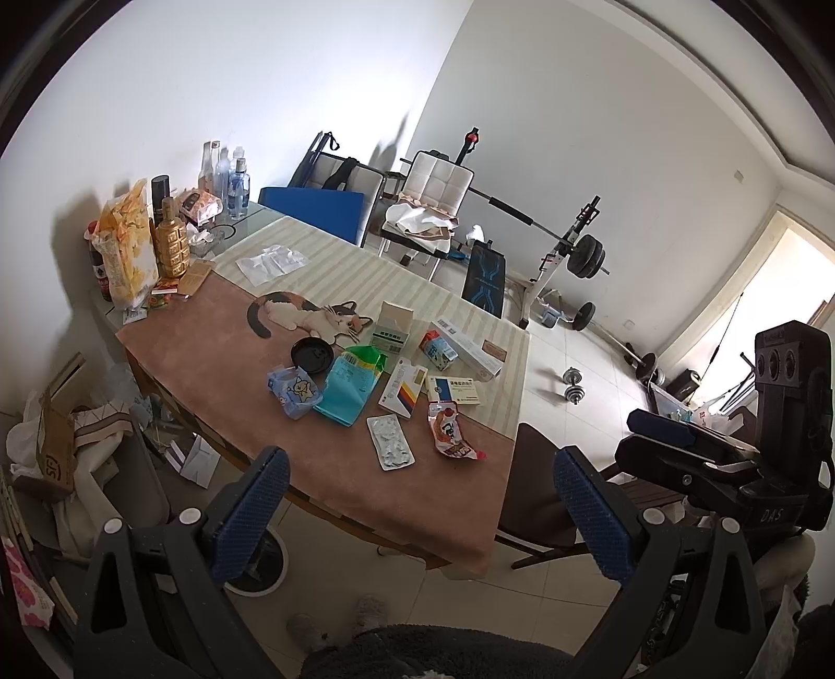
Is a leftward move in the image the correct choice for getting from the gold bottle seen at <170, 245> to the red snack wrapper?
no
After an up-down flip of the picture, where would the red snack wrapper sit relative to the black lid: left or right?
right
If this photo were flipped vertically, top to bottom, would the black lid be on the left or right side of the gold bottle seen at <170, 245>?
right
